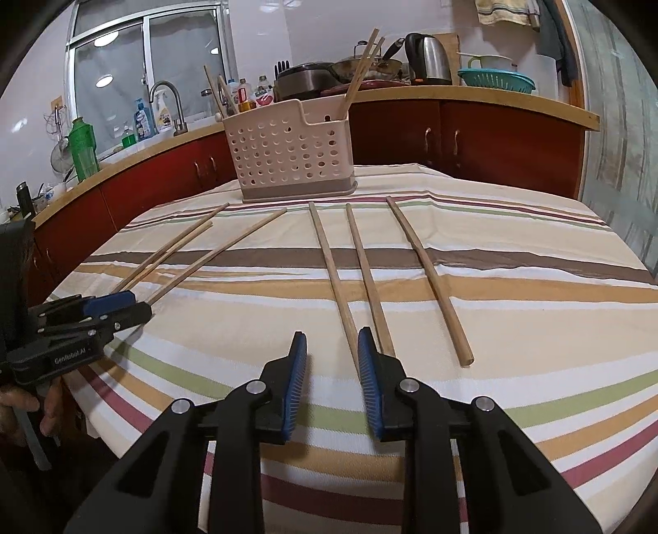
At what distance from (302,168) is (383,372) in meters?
0.310

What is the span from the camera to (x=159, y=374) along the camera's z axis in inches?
5.15

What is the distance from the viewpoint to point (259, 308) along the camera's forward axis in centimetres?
17.4

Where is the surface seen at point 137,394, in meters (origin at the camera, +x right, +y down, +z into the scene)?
(-0.129, 0.078, 0.117)

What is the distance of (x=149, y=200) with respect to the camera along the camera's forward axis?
691 mm

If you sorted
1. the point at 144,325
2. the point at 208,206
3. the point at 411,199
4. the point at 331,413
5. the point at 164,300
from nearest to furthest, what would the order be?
the point at 331,413 < the point at 144,325 < the point at 164,300 < the point at 411,199 < the point at 208,206

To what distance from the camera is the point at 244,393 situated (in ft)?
0.240

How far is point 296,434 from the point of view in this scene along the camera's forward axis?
0.099 metres

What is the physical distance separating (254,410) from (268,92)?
1.492 meters

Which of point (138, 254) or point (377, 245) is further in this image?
point (138, 254)

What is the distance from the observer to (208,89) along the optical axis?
3.559ft

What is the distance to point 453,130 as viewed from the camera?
507 millimetres

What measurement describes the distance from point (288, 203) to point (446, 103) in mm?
501

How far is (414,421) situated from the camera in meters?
0.064

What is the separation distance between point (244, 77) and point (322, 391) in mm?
1782

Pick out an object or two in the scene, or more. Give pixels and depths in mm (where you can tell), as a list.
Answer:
- pink perforated utensil holder (291,153): 315 mm
- kettle (427,57)

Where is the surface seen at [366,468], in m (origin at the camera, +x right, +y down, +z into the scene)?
(0.015, 0.079, 0.082)

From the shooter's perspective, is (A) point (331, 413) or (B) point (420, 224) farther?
(B) point (420, 224)
